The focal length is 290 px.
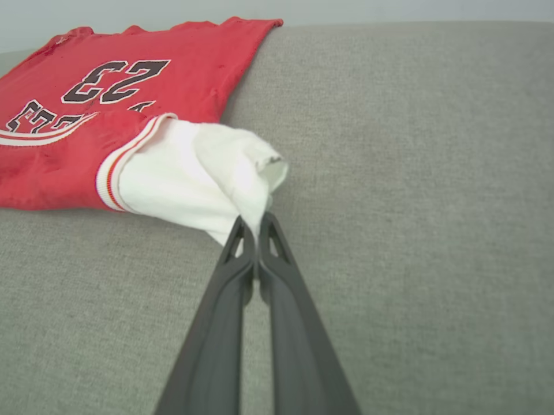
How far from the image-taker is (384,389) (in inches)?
5.41

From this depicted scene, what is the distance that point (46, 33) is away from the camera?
0.547 m

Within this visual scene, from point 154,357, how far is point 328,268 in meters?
0.109

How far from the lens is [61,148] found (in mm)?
195

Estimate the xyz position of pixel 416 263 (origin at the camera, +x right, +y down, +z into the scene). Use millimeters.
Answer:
(78, 31, 164)

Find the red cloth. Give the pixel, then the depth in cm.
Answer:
(1,173), 19.9 cm

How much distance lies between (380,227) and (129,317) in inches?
6.25

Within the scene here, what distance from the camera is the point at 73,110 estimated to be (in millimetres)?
252

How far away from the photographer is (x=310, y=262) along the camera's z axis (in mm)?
167

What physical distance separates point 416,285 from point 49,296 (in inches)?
8.79

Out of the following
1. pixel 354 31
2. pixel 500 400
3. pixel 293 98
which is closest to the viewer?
pixel 500 400

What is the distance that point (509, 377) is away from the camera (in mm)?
136

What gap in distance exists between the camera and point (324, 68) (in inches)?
10.34

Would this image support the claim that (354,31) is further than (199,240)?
Yes

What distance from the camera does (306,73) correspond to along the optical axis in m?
0.260

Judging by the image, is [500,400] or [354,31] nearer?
[500,400]

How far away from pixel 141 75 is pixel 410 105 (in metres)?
0.259

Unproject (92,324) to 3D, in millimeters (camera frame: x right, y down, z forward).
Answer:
(-111, 71, 159)
